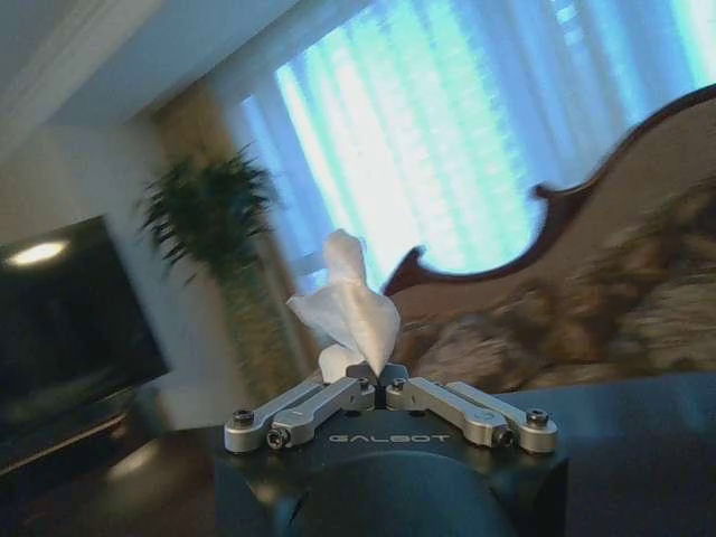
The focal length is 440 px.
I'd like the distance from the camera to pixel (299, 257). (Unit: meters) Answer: Approximately 2.91 meters.
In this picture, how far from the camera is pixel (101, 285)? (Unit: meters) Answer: Approximately 2.26 meters.
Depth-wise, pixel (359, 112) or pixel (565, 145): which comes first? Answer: Pixel (565, 145).
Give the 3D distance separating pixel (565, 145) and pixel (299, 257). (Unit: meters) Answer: Approximately 1.69 meters.
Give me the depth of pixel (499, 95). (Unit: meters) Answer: Approximately 2.09 meters.
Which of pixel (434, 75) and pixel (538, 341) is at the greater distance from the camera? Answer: Pixel (434, 75).
